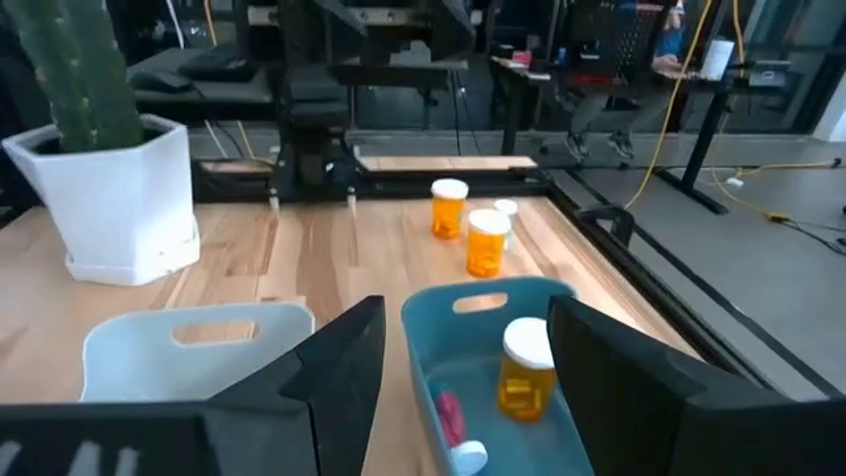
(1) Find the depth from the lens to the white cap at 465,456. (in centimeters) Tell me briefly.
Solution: It's about 21.3 centimeters away.
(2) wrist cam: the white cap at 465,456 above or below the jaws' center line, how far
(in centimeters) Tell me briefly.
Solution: I'd say 12.1 centimeters down.
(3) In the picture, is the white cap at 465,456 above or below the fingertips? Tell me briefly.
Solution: The white cap at 465,456 appears below the fingertips in the picture.
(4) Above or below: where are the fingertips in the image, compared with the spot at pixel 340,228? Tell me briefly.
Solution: In the image, the fingertips are below the spot at pixel 340,228.
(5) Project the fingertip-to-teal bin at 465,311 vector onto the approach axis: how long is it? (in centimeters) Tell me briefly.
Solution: 20.9 centimeters ahead.
